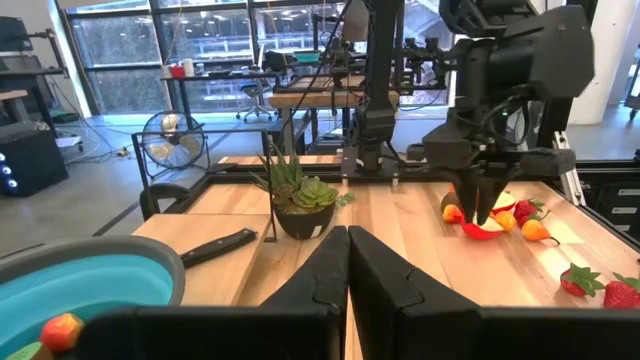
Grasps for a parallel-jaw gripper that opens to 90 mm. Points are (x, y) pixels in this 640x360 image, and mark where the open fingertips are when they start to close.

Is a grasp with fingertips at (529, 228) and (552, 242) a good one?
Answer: Yes

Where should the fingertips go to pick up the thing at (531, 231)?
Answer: [[508, 233], [566, 240]]

